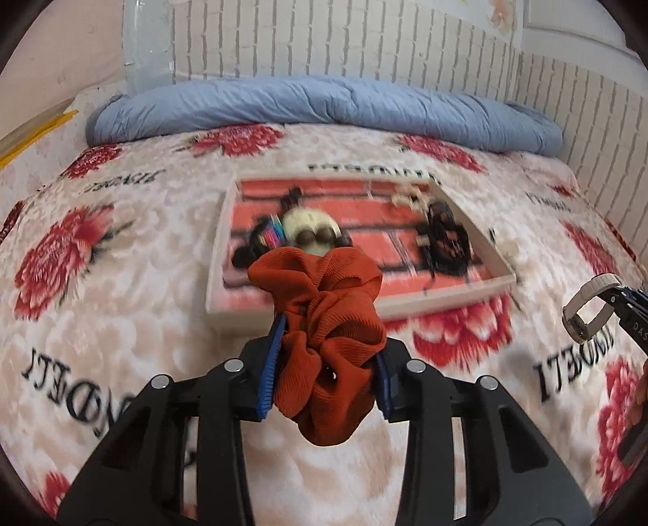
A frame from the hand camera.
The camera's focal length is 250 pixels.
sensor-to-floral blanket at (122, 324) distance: 0.184 metres
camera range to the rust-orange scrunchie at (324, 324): 0.095 metres
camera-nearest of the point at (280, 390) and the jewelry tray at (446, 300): the point at (280, 390)
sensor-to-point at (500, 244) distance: 0.339 metres
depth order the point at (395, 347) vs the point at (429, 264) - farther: the point at (429, 264)
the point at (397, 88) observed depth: 0.738 metres
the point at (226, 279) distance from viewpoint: 0.234 metres
